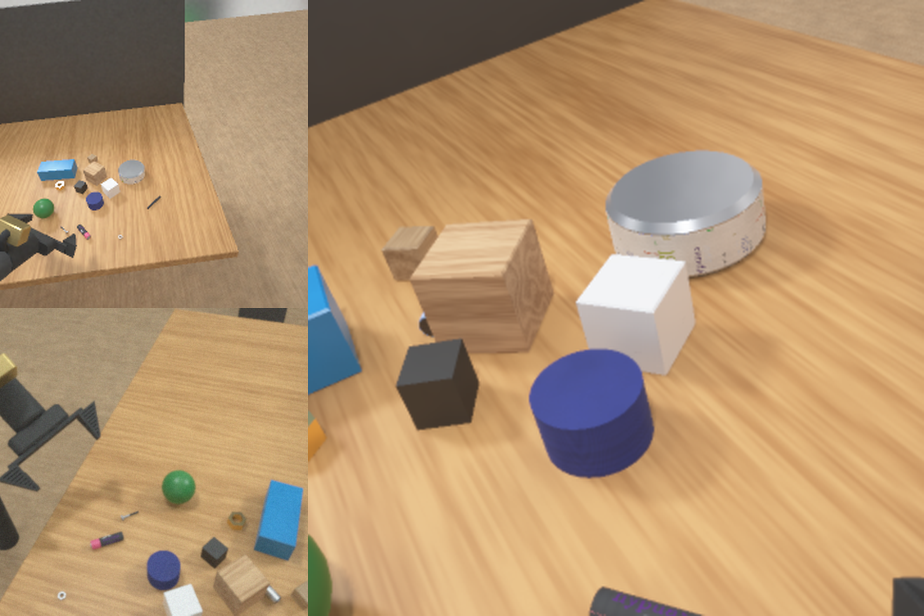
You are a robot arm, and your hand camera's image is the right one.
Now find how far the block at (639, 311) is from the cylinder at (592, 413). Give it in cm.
about 5.4 centimeters
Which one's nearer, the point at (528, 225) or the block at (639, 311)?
the block at (639, 311)
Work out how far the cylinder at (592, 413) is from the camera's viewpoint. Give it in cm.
about 30.1 centimeters
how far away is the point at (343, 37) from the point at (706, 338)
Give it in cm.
about 50.8 centimeters
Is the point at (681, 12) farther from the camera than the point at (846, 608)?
yes
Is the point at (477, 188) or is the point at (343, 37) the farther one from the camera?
the point at (343, 37)
